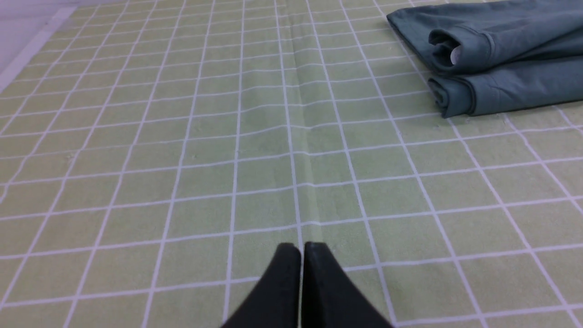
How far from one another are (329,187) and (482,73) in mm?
184

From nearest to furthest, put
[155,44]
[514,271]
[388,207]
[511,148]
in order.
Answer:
[514,271] → [388,207] → [511,148] → [155,44]

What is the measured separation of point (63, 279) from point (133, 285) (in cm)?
4.9

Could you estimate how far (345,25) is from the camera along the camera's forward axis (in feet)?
1.778

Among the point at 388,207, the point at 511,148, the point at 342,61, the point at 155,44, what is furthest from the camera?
the point at 155,44

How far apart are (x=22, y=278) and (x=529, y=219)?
33.6cm

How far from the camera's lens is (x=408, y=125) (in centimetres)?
36.4

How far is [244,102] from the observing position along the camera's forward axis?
1.353ft

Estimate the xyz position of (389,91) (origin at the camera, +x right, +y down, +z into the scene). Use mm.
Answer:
(95, -77, 409)

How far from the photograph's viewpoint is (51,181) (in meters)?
0.341

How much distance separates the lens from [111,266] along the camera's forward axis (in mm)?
272

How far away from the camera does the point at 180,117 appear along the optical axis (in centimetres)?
40.1

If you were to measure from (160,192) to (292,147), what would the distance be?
0.113 meters

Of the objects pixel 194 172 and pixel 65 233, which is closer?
pixel 65 233

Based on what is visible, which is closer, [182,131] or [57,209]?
[57,209]

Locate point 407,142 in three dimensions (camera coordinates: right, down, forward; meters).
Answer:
(0.096, -0.022, 0.345)

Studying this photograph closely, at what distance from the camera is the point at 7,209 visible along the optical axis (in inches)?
12.57

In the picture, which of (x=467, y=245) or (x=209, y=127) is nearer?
(x=467, y=245)

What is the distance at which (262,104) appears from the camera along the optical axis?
407mm

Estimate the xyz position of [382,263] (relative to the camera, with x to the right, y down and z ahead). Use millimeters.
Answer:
(56, 59, 257)

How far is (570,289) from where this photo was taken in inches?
9.23

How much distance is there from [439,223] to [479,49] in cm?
17.9

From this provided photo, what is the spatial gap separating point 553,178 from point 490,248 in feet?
0.292
